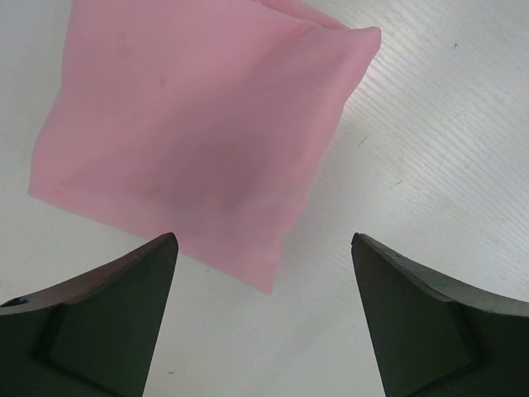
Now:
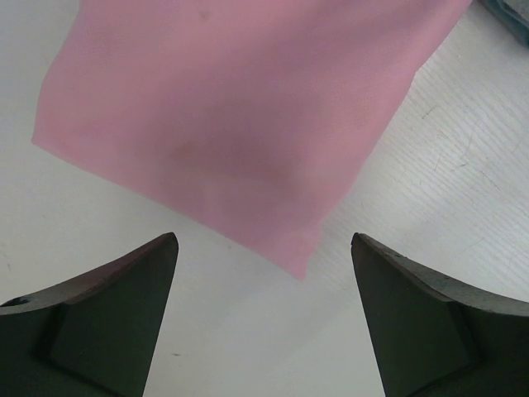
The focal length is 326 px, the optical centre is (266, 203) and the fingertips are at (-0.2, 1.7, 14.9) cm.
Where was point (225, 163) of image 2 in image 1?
[191, 197]
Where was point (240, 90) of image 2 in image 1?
[197, 138]
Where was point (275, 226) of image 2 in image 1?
[241, 249]
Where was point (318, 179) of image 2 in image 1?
[273, 207]
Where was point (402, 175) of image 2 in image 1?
[349, 196]
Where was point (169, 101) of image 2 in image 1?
[140, 151]
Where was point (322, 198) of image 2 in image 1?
[279, 223]
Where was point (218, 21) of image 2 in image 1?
[174, 85]
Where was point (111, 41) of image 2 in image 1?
[88, 108]
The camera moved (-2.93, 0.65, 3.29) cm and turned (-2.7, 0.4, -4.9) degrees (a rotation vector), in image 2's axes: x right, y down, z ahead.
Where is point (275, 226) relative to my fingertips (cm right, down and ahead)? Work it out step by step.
Match in image 1: (241, 249)
Lens distortion: small
Corrected for the turn = (241, 249) rotated by (2.7, -0.4, 4.9) degrees = (236, 231)
Parallax in x = 236 - 275 = -39 px
Pixels from centre = 236 - 266 = -30 px
Depth = (focal length × move right - pixels from centre × move ahead) / parallax = (326 × (-2.93) - (-30) × 3.29) / (-39) = (-955.18 - (-98.7)) / (-39) = -856.48 / (-39) = 22.0 cm
Right of the camera = (x - centre x) × depth / focal length = (275 - 266) × 22.0 / 326 = 0.6 cm
Down from the camera = (y - centre y) × depth / focal length = (226 - 203) × 22.0 / 326 = 1.6 cm
From the fingertips = (right, down, depth) - fingertips = (0.6, 1.6, 22.0) - (-0.2, 1.7, 14.9) = (0.8, -0.1, 7.1) cm
Would closing now pinch that exact spot? no
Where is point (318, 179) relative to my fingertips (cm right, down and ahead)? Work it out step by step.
Match in image 1: (273, 207)
Lens distortion: small
Corrected for the turn = (273, 207) rotated by (2.7, -0.4, 4.9) degrees = (271, 192)
Parallax in x = 271 - 318 = -47 px
Pixels from centre = 271 - 266 = 5 px
Depth = (focal length × move right - pixels from centre × move ahead) / parallax = (326 × (-2.93) - 5 × 3.29) / (-47) = (-955.18 - 16.45) / (-47) = -971.63 / (-47) = 20.7 cm
Right of the camera = (x - centre x) × depth / focal length = (318 - 266) × 20.7 / 326 = 3.3 cm
Down from the camera = (y - centre y) × depth / focal length = (179 - 203) × 20.7 / 326 = -1.5 cm
From the fingertips = (right, down, depth) - fingertips = (3.3, -1.5, 20.7) - (-0.2, 1.7, 14.9) = (3.5, -3.2, 5.8) cm
Would closing now pinch that exact spot? no
